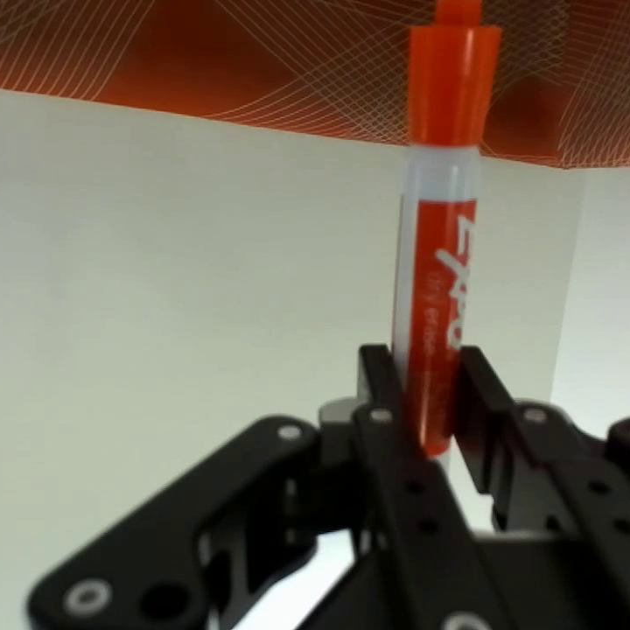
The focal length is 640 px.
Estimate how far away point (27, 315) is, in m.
1.09
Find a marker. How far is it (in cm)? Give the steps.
Pixel: (442, 141)
Edge pixels: (399, 222), (472, 230)
Apparent size = √((472 - 399)² + (230 - 222)²) = 73 px
Actual size ≈ 1.6 cm
Distance = focal length × actual size / apparent size = 640 × 1.6 / 73 = 14.0 cm
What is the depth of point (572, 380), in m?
1.43
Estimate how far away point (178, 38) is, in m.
0.93
